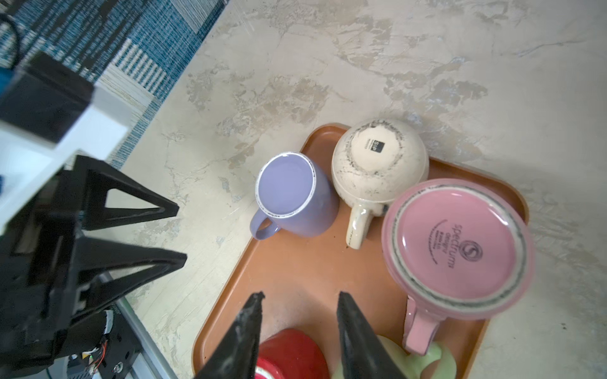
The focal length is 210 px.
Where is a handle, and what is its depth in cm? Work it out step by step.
Position in the image: (361, 216)
Edge pixels: (350, 247), (364, 206)
Size in the image = √((364 - 350)² + (247 - 206)²) = 43 px
Physical size ≈ 4.2 cm
Distance from the camera = focal length × physical size / size in the image = 210 × 4.2 / 43 = 20.5 cm
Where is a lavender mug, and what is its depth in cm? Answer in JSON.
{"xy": [298, 200], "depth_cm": 22.2}
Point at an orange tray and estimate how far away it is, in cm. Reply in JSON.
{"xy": [300, 270], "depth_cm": 28.5}
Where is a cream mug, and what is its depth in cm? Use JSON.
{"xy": [380, 163], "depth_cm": 19.9}
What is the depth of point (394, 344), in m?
0.222
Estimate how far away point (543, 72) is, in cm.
25.7
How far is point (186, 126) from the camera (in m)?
0.479
